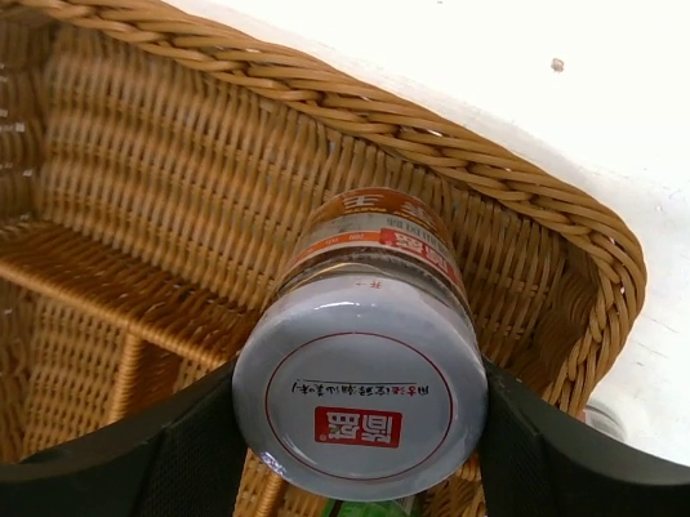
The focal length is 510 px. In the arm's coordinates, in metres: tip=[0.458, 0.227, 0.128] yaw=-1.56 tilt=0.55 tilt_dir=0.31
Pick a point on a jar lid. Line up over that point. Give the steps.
Jar lid: pixel (361, 377)
Where the gripper would land: (364, 362)
Offset right in the image ~ 0.006 m
Offset up in the image ~ 0.014 m, ignoring height (the point only appears below the landing spot because of the viewpoint)
Image right, in the arm's axes = (cos(yaw), sin(yaw)) = (cos(-1.56), sin(-1.56)) = (0.011, -1.000)
Image up, in the arm's axes = (-sin(yaw), cos(yaw)) = (1.000, 0.011)
Move = offset right * image right + offset up * image up = 0.006 * (0.011, -1.000) + 0.014 * (1.000, 0.011) = (0.014, -0.006) m
Goal = tip + move = (0.458, 0.227) + (0.014, -0.006) = (0.472, 0.221) m
Length of the move = sqrt(0.014**2 + (-0.006)**2) = 0.015 m
Lined up to begin with (within 0.02 m)? 0.015 < 0.02, so yes
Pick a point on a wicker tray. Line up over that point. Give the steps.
Wicker tray: pixel (157, 150)
Where the gripper would land: (364, 362)
Offset right in the image ~ -0.126 m
Offset up in the image ~ 0.051 m
Image right, in the arm's axes = (cos(yaw), sin(yaw)) = (cos(-1.56), sin(-1.56)) = (0.011, -1.000)
Image up, in the arm's axes = (-sin(yaw), cos(yaw)) = (1.000, 0.011)
Move = offset right * image right + offset up * image up = -0.126 * (0.011, -1.000) + 0.051 * (1.000, 0.011) = (0.050, 0.127) m
Goal = tip + move = (0.458, 0.227) + (0.050, 0.127) = (0.508, 0.354) m
Length of the move = sqrt(0.050**2 + 0.127**2) = 0.136 m
Lined up to begin with (within 0.02 m)? 0.136 >= 0.02, so no
